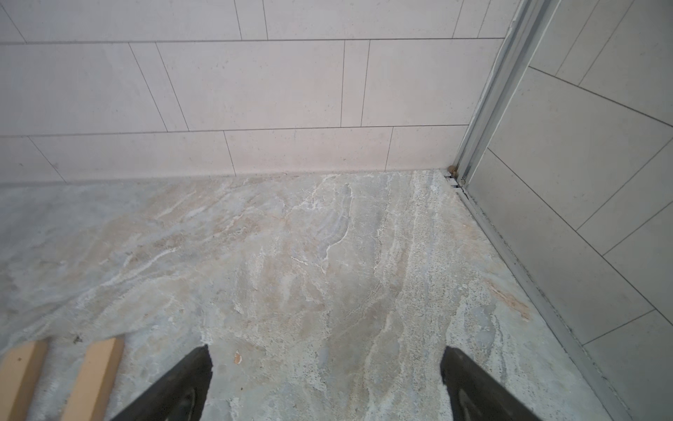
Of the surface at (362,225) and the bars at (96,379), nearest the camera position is the bars at (96,379).
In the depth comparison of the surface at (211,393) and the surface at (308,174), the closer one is the surface at (211,393).
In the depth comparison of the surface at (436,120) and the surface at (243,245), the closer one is the surface at (243,245).
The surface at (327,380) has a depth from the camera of 229 millimetres.
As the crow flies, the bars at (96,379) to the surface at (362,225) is 339 millimetres.
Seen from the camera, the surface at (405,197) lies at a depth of 411 millimetres.
